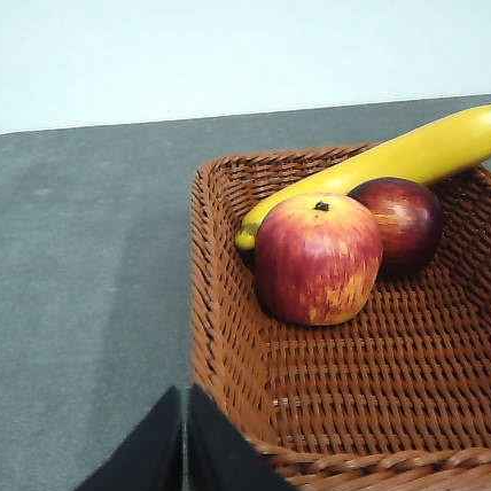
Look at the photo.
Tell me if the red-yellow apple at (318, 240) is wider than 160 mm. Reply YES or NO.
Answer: NO
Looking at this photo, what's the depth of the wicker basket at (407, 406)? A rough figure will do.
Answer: 254 mm
